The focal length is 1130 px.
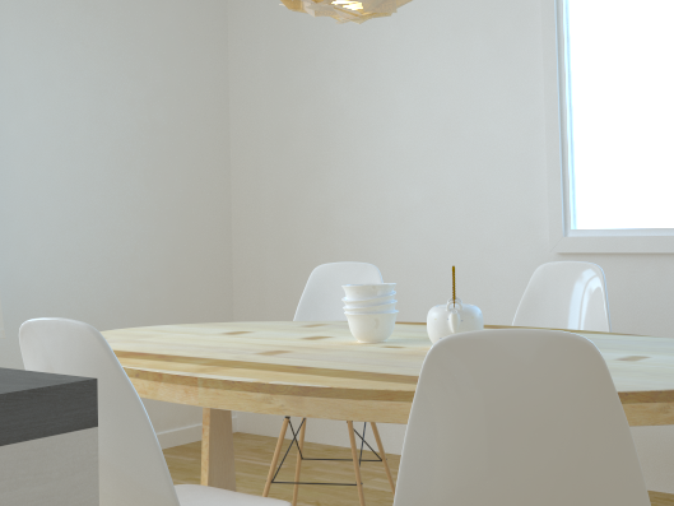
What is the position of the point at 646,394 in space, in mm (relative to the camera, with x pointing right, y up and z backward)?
(593, -270, -2162)

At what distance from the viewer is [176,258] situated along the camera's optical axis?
5.50m

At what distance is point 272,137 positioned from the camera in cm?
556

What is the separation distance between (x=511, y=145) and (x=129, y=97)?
1829 mm

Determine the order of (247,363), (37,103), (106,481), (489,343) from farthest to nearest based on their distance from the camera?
1. (37,103)
2. (247,363)
3. (106,481)
4. (489,343)

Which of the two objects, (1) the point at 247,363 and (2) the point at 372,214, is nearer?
(1) the point at 247,363

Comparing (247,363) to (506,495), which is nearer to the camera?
(506,495)

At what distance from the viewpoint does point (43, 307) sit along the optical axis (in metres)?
4.95

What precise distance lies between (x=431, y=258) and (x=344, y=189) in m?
0.59

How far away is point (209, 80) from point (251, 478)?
6.59ft

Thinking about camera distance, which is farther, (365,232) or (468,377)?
(365,232)

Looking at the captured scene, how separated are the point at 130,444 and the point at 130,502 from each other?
122 millimetres

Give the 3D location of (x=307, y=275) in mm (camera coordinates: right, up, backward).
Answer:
(-138, -106, -5435)

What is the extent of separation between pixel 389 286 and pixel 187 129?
8.86 feet

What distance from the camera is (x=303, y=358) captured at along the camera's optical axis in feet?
9.24

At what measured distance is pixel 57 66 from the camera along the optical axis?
4.98 m

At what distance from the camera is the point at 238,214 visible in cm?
573

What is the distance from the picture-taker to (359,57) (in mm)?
5163

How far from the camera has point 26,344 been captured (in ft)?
7.38

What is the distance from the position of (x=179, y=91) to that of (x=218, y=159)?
415 millimetres

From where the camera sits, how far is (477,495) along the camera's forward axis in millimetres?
1776

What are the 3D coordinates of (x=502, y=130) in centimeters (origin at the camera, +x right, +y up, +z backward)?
(69, 51, -467)

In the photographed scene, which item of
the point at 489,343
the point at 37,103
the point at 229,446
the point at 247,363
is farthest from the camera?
the point at 37,103
